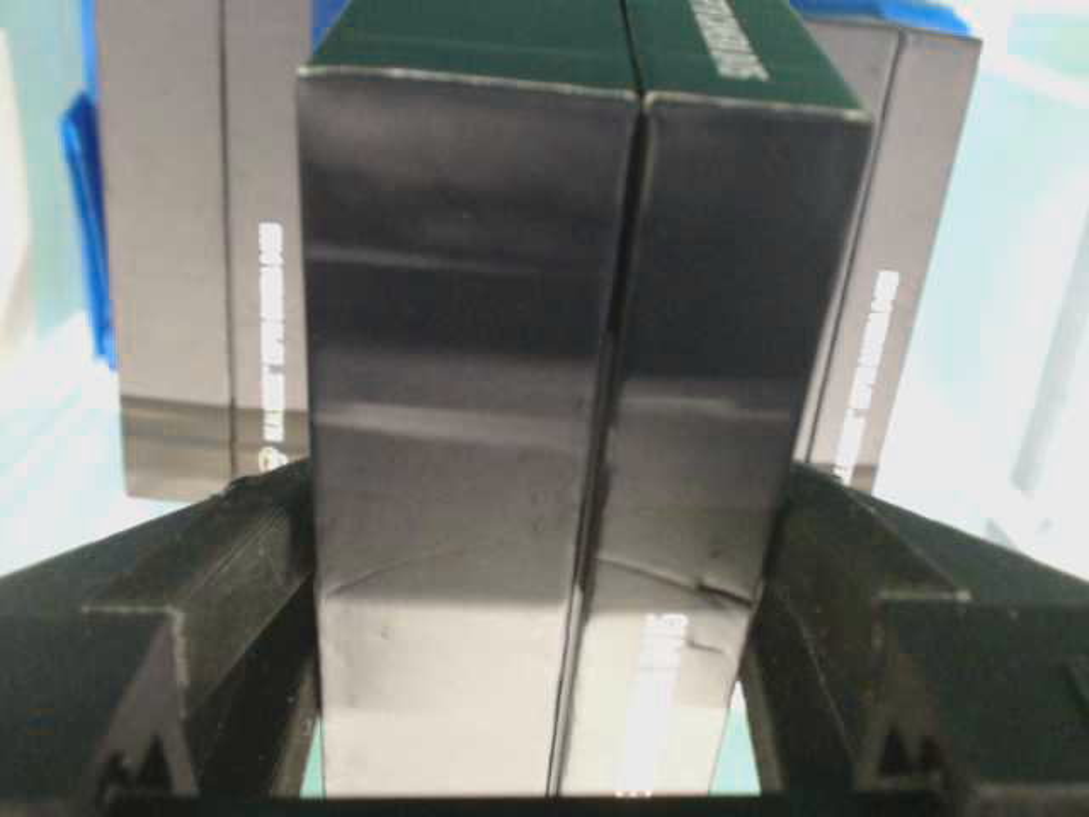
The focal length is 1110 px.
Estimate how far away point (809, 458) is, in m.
0.31
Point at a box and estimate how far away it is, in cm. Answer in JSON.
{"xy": [467, 128], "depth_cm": 9.6}
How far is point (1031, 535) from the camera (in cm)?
31.8
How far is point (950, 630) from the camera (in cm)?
8.7
